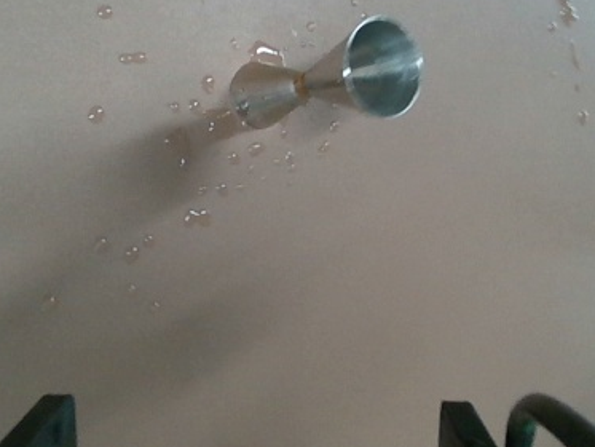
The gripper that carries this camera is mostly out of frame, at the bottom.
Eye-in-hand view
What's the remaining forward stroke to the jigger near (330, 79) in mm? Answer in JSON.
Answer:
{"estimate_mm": 150}
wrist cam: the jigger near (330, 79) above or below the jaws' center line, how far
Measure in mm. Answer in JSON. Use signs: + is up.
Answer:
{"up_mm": 107}
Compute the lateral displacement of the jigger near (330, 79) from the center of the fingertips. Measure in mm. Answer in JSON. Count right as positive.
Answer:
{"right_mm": 27}
